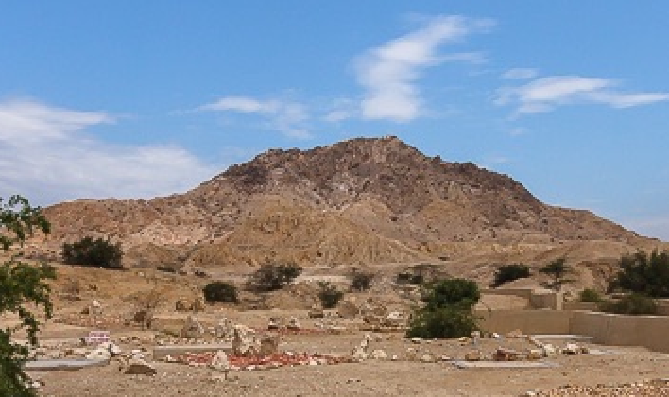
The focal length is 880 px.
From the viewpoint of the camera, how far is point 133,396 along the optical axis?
38.1 ft

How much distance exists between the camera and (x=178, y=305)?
37224mm

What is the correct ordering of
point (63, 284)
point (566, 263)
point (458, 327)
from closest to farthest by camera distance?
point (458, 327) → point (63, 284) → point (566, 263)

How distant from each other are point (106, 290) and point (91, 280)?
1357 millimetres

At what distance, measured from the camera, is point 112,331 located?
25923 mm

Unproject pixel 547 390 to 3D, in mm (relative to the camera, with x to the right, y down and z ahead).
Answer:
(3171, 2868, 12821)

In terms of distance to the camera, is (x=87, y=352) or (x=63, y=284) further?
(x=63, y=284)

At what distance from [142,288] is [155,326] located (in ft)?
51.5

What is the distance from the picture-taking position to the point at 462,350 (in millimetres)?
19961

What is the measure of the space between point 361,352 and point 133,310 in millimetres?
17673

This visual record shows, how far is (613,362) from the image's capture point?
54.8ft

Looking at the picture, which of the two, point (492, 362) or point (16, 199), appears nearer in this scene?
point (16, 199)

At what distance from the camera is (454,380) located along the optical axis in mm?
14010

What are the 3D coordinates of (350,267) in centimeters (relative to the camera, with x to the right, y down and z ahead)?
(137, 593, 7394)

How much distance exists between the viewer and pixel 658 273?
35.6 metres

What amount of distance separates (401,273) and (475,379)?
51.9 meters

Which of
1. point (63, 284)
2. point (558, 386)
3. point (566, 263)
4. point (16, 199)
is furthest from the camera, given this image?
point (566, 263)

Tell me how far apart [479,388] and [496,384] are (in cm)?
60

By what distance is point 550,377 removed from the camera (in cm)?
1454

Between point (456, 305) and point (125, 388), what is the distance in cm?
1530

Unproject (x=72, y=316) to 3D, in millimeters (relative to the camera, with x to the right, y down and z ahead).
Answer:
(-9497, 4327, 31715)

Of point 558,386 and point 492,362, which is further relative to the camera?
point 492,362

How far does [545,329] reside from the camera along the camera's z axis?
25.1 metres
